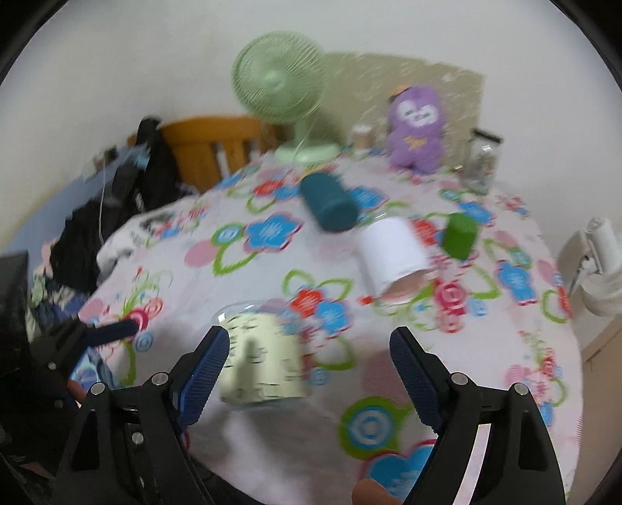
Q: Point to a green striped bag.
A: The camera can't see the green striped bag from here.
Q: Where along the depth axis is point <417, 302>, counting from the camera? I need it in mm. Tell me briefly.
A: Roughly 240 millimeters from the viewpoint.
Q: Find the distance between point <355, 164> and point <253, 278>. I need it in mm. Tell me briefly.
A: Close to 386 millimeters.
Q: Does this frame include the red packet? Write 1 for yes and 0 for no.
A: 0
